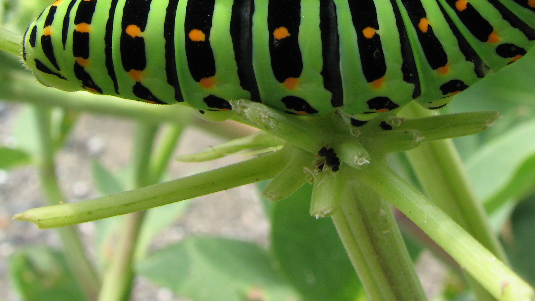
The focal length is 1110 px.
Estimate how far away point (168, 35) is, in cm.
8.0
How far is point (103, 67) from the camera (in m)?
0.08
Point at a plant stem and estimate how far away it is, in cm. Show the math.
Pixel: (157, 194)
Opposite edges: (17, 219), (286, 161)
Size in pixels = √((286 - 17)² + (219 - 161)²) = 275 px
Real size ≈ 1.9 cm
Distance from the camera = focal length · real size / size in pixels = 1110 · 1.9 / 275 = 7.7 cm
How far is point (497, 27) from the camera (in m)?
0.08
